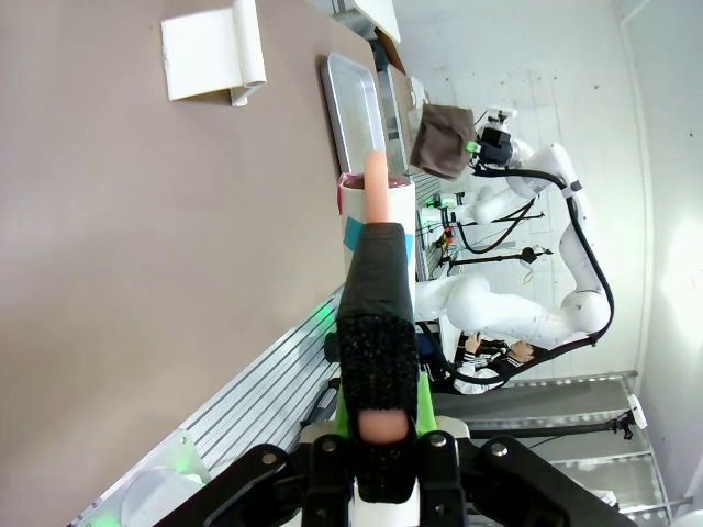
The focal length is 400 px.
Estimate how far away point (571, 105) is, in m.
3.041
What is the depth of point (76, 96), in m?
0.263
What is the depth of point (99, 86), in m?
0.286
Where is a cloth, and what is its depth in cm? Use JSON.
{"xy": [444, 139], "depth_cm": 80.2}
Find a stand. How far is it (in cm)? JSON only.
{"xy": [208, 56], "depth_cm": 37.0}
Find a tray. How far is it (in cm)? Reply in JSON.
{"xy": [358, 104], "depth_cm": 91.9}
